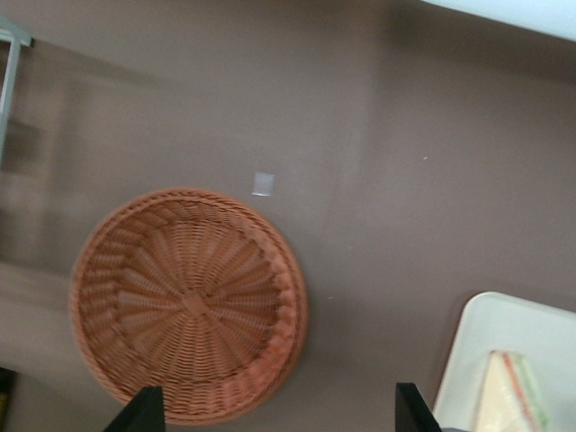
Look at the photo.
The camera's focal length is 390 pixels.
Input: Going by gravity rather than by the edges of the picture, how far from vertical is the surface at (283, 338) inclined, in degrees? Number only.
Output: 35
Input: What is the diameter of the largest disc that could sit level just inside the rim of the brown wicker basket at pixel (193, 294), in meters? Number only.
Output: 0.27
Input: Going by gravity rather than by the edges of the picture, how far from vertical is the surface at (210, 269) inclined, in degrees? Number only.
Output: 89
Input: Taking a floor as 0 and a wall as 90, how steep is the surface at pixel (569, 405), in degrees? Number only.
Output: 1
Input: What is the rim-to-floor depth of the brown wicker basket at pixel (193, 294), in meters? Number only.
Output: 0.05
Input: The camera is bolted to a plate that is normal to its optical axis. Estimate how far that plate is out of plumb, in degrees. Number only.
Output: 85
